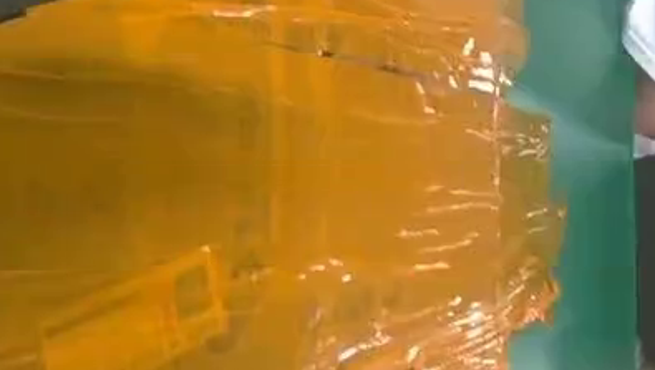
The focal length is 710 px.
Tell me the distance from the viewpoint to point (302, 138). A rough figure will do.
32 centimetres
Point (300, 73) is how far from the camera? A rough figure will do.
32 centimetres
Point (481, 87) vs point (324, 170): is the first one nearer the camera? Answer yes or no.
no
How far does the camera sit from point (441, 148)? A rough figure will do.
43 centimetres
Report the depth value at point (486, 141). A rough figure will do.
48 centimetres
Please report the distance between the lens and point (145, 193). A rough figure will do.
25 centimetres
